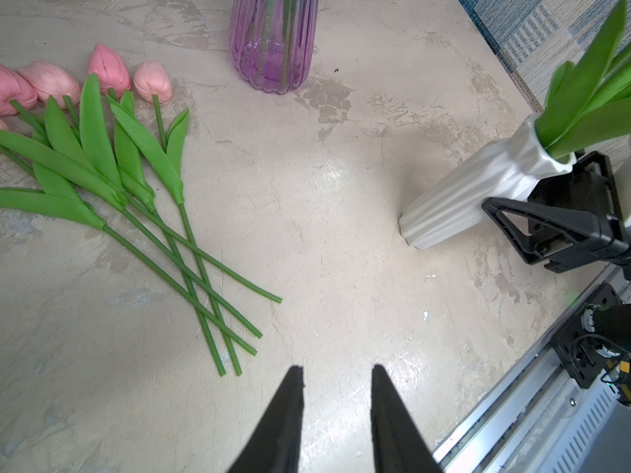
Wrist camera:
To drag a cursor across this photo from the white vase seen at column 506, row 168 to the bloom seen at column 106, row 63, which way would you move the mouse, left or right?
a: right
b: left
b
Held up as a printed transparency and seen from its reverse side, which side of the white vase seen at column 506, row 168 would the stem seen at column 109, row 230 be on, right or left?
a: left
b: right
b
Would the bloom seen at column 106, row 63 be on the left or right hand side of a person looking over the camera's shoulder?
a: right
b: left
b
